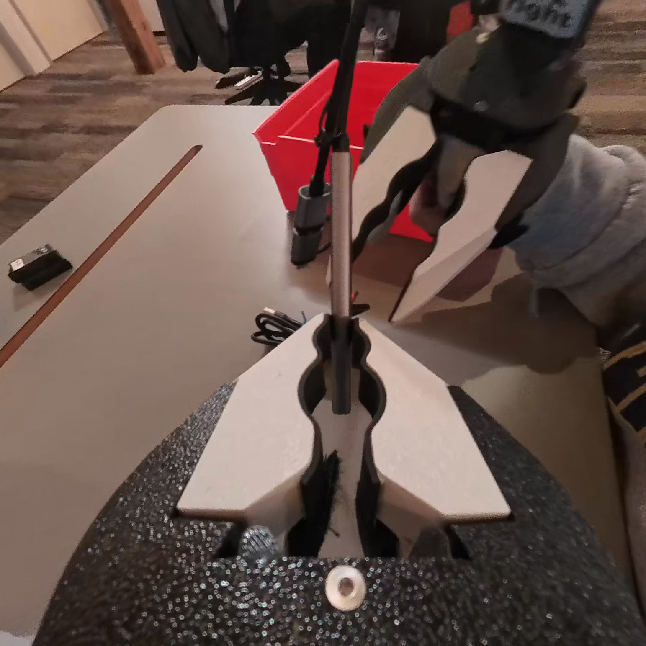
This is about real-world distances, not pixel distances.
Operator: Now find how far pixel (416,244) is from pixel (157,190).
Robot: approx 41.3 cm
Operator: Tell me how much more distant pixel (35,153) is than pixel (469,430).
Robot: Depth difference is 242.4 cm.
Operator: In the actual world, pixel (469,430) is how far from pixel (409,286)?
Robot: 9.7 cm
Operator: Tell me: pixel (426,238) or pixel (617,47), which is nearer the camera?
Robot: Pixel (426,238), I think.
